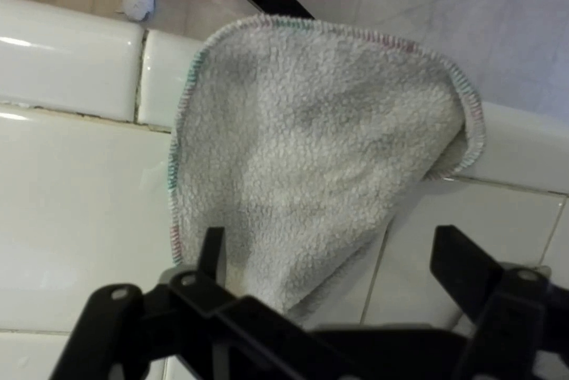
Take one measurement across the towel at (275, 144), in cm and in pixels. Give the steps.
True size ≈ 11.2 cm
Endpoints: (180, 101), (399, 202)
Size in pixels = √((399 − 180)² + (202 − 101)²) = 241 px
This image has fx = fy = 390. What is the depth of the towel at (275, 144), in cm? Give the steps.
Depth = focal length × true size ÷ size in pixels = 390 × 11.2 ÷ 241 = 18.1 cm
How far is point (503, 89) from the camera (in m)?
1.189
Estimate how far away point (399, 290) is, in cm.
22.6
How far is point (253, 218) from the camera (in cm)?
19.8
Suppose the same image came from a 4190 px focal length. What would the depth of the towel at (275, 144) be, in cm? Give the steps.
Depth = focal length × true size ÷ size in pixels = 4190 × 11.2 ÷ 241 = 194.7 cm
